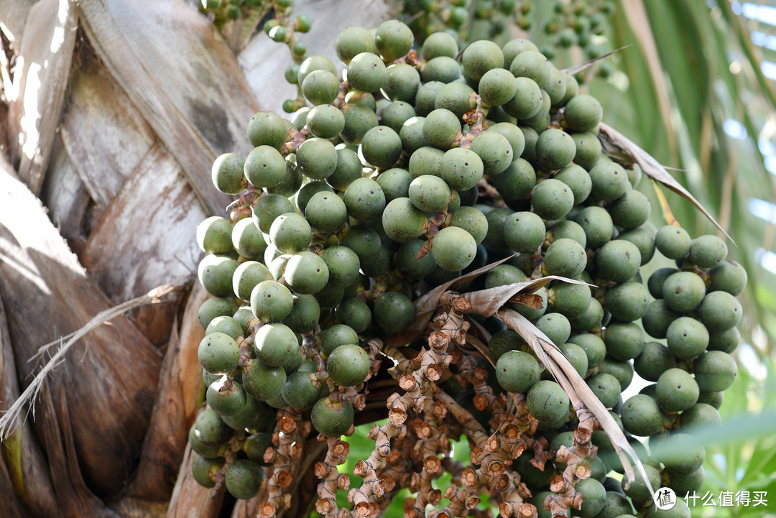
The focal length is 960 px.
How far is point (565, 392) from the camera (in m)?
0.451
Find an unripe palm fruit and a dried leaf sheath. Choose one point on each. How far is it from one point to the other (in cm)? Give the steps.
Unripe palm fruit: pixel (684, 291), depth ≈ 50.1 cm
Dried leaf sheath: pixel (574, 389), depth ≈ 44.0 cm
Difference in the image plane ≈ 8.1 cm
Depth difference = 50.1 − 44.0 = 6.1 cm
Distance = √(difference in the image plane² + depth difference²) = √(8.1² + 6.1²) = 10.1 cm
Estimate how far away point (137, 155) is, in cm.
58.2
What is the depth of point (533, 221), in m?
0.473
